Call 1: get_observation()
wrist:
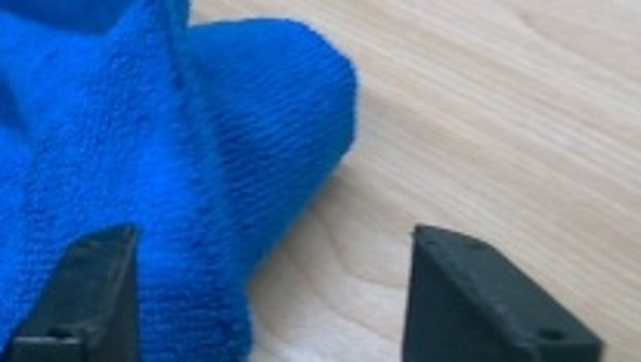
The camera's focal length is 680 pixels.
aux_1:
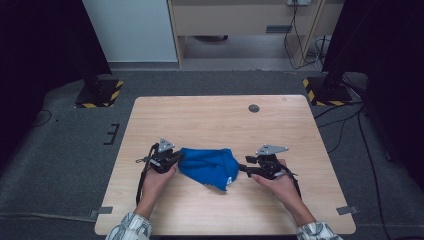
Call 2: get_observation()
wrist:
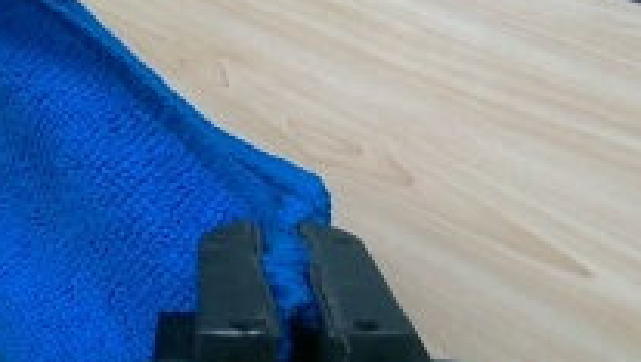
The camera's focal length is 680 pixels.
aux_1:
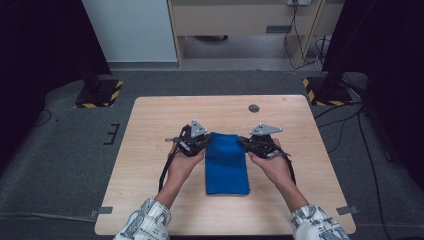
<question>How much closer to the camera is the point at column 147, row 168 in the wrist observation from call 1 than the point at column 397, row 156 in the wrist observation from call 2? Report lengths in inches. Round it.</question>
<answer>5</answer>
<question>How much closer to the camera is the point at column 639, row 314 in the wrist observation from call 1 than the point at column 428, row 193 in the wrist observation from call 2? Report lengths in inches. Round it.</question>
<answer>5</answer>
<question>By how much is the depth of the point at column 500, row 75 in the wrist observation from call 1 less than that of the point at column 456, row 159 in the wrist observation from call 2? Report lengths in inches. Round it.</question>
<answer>3</answer>
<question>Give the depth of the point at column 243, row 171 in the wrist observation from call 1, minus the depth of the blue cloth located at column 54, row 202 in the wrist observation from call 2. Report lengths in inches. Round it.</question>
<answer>1</answer>
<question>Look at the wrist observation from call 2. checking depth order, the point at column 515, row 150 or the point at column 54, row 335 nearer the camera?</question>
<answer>point at column 54, row 335</answer>
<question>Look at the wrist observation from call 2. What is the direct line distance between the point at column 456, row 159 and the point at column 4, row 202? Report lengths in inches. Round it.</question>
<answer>8</answer>
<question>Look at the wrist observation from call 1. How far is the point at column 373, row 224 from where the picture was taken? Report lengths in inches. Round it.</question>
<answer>7</answer>
